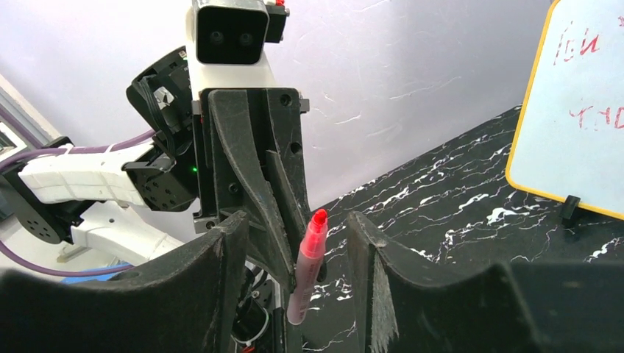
From this vantage point, how far off is point <363, 251>?
The depth is 10.0 centimeters.

Of point <290, 318> and point <311, 51>, which sits deeper in the scene?
I'd go with point <311, 51>.

Out of point <82, 218> and point <311, 245>, which is closer in?
Going with point <311, 245>.

Please tell me the depth of point <490, 109> as seen from the camera.
Approximately 71.3 centimeters.

distance from camera to point <110, 89>?
Roughly 62.0 centimeters.

